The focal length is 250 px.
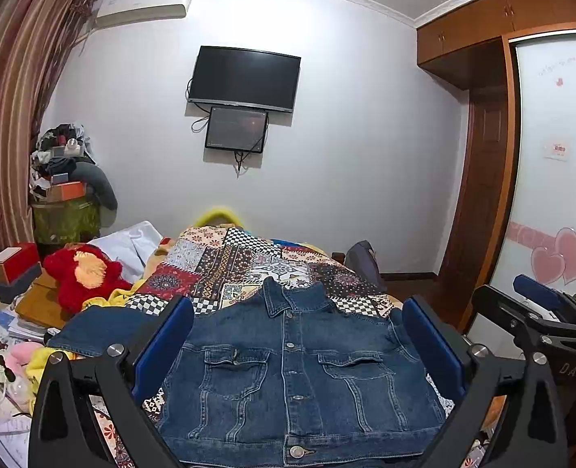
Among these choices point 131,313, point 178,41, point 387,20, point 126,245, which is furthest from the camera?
point 387,20

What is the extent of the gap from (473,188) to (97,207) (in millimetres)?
3242

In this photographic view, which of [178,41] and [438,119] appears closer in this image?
[178,41]

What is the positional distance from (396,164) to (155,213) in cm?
199.7

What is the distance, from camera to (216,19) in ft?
4.345

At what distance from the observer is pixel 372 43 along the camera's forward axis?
1.571m

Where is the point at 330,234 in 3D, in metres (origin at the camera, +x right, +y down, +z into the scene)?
(0.346, 0.004, 2.007)

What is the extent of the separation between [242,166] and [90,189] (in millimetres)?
1162

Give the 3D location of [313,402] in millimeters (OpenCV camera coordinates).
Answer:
(33, 233, 286)

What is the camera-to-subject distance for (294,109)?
1.667 meters

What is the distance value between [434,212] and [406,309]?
2470 mm

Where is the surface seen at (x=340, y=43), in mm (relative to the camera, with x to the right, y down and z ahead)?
(411, -1529, 1543)

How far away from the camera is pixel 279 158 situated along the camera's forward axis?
175.9cm

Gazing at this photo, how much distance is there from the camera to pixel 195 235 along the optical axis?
0.994 metres

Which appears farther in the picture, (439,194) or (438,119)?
(439,194)

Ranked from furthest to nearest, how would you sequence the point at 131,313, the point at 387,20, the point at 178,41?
the point at 387,20 > the point at 178,41 > the point at 131,313

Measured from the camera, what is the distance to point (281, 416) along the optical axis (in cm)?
27.2

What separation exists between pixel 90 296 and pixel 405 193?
2257mm

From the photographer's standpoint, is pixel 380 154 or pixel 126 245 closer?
pixel 126 245

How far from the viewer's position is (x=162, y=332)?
0.086m

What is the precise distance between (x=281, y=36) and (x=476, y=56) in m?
1.557

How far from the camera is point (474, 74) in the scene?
55.36 inches

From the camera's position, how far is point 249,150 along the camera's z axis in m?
1.642
